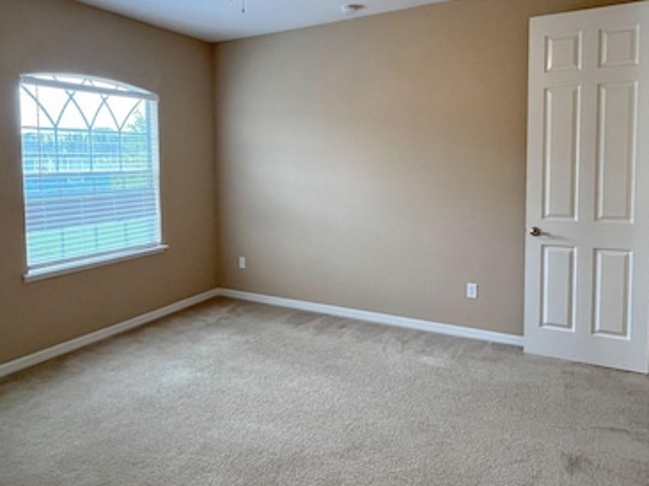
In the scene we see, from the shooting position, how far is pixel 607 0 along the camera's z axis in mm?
2988

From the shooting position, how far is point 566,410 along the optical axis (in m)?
2.77

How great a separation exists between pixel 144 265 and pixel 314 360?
1.87 metres

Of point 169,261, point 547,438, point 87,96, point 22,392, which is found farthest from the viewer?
point 169,261

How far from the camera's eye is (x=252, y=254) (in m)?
4.85

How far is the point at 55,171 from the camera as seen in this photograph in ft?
11.3

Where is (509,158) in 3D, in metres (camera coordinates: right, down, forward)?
(1.42, -0.67, 3.47)

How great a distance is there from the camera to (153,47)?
399 centimetres

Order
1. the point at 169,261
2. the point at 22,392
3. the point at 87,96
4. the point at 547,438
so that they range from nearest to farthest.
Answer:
the point at 547,438 → the point at 22,392 → the point at 87,96 → the point at 169,261

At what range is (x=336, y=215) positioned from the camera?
4.33 m

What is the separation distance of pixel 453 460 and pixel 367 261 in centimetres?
209

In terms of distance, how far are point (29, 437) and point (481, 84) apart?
3.73m

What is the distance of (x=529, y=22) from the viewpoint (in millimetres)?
3185

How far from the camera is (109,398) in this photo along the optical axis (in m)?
2.94

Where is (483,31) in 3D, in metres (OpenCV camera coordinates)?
(1.23, -1.66, 3.39)

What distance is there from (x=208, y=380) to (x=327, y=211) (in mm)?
1894

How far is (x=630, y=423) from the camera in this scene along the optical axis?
2.64 meters

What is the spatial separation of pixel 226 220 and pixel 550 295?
10.5 feet

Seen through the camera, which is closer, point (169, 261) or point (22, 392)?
point (22, 392)

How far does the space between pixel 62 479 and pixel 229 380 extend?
1.12 m

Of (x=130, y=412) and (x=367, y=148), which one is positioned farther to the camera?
(x=367, y=148)

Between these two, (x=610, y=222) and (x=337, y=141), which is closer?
(x=610, y=222)

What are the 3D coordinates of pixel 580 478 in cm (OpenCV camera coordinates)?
(115, 104, 222)
